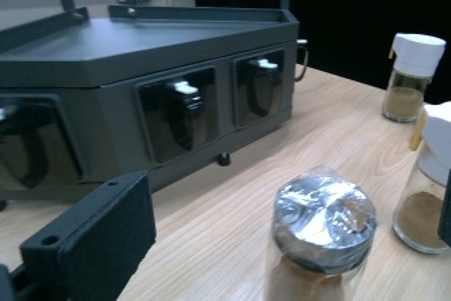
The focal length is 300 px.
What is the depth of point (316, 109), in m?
0.497
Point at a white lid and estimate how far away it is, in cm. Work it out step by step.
Location: (420, 49)
Endpoints: (416, 75), (419, 34)
Apparent span = √((419 − 416)² + (75 − 34)²) = 41 px
Physical span ≈ 5.5 cm
Depth = focal length × physical span / apparent span = 300 × 5.5 / 41 = 40.2 cm
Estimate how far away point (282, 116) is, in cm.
39.4
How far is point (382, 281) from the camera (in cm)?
23.5
